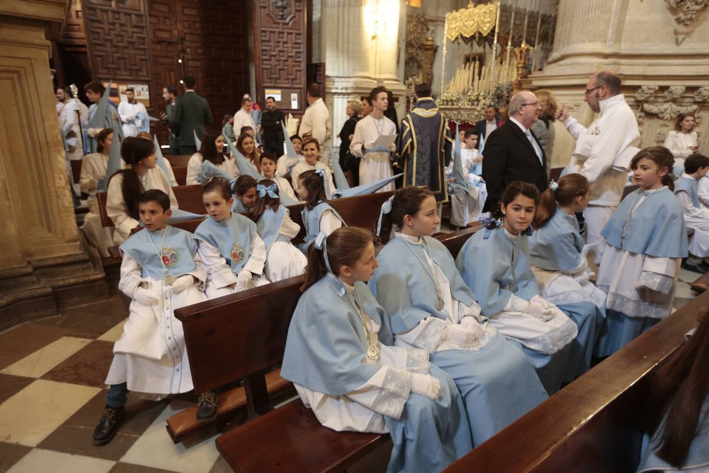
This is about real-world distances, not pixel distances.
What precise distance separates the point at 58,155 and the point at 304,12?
250 inches

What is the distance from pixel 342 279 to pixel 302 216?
1.54 meters

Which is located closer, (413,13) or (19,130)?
(19,130)

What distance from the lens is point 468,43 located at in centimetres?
1137

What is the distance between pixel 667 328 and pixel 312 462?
4.47 ft

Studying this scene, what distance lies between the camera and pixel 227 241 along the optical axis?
8.58 ft

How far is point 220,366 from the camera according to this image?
5.93ft

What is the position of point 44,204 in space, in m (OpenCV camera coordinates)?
(-2.39, -0.25, 3.28)

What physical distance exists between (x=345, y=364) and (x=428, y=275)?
2.40 feet

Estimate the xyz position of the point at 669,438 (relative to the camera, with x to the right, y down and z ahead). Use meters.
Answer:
(0.80, 0.51, 1.08)

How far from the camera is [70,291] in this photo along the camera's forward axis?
11.0ft

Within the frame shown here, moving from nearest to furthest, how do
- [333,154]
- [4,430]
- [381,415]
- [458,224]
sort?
1. [381,415]
2. [4,430]
3. [333,154]
4. [458,224]

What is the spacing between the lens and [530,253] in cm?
279

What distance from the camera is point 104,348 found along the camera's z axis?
288 cm

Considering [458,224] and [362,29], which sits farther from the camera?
[362,29]

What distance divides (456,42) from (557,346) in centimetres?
1123

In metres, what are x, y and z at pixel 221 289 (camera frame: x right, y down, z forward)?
(-0.79, 0.32, 2.52)

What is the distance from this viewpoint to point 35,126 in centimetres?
312

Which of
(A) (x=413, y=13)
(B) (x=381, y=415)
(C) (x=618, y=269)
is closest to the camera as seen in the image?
(B) (x=381, y=415)

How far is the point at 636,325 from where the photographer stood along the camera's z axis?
2797mm

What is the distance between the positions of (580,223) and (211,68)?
9.32 meters

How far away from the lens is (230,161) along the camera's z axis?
4848 millimetres

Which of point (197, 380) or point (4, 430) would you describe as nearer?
point (197, 380)
